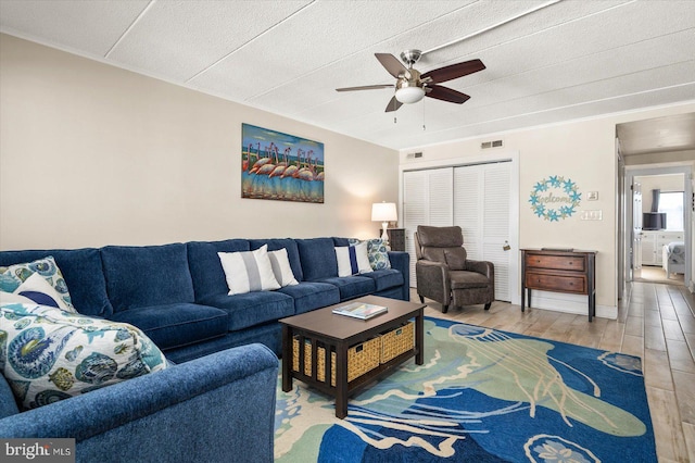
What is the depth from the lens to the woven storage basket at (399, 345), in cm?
254.3
